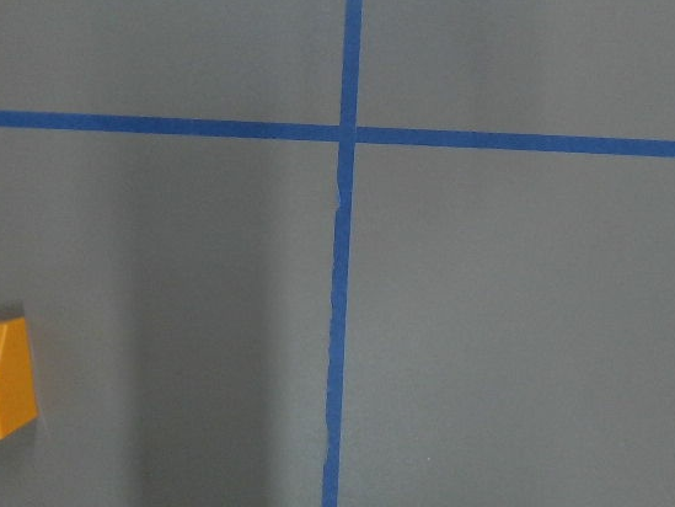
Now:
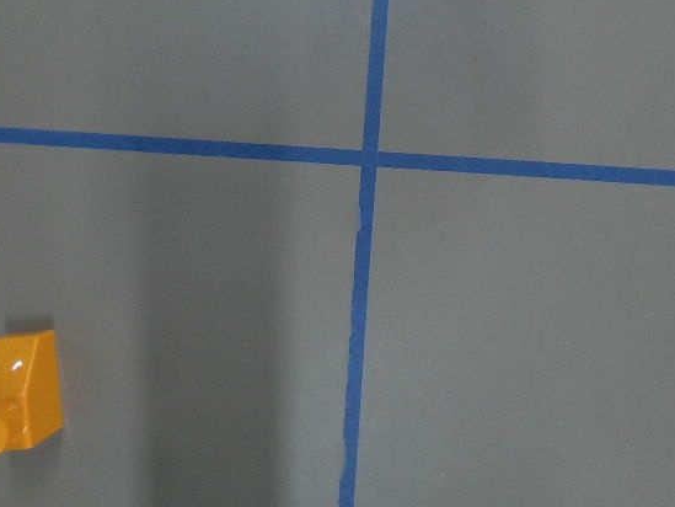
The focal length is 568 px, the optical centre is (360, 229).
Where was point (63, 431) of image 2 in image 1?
[37, 421]
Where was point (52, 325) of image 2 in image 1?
[22, 312]
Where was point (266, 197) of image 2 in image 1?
[240, 176]
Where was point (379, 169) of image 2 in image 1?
[357, 145]
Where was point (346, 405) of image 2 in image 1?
[328, 389]
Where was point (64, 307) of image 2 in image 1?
[34, 293]
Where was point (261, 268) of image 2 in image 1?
[237, 250]
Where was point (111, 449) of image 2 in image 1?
[87, 439]
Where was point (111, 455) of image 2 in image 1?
[87, 445]
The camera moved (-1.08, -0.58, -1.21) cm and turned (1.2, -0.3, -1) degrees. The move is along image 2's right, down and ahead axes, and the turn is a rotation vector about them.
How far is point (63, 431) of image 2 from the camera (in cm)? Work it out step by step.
In image 1: (37, 421)
Lens distortion: small
Corrected for the turn = (37, 421) rotated by (-1.2, 0.3, 1) degrees = (35, 428)
Shift in x = 35 - 63 = -28 px
Pixels from centre = 35 - 360 = -325 px
Depth = (focal length · move right - pixels from centre · move ahead) / shift = (568 · (-1.08) - (-325) · (-1.21)) / (-28) = (-613.44 - 393.25) / (-28) = -1006.69 / (-28) = 36.0 cm
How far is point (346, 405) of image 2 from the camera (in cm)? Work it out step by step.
In image 1: (328, 389)
Lens distortion: small
Corrected for the turn = (328, 389) rotated by (-1.2, 0.3, 1) degrees = (328, 401)
Shift in x = 328 - 346 = -18 px
Pixels from centre = 328 - 360 = -32 px
Depth = (focal length · move right - pixels from centre · move ahead) / shift = (568 · (-1.08) - (-32) · (-1.21)) / (-18) = (-613.44 - 38.72) / (-18) = -652.16 / (-18) = 36.2 cm
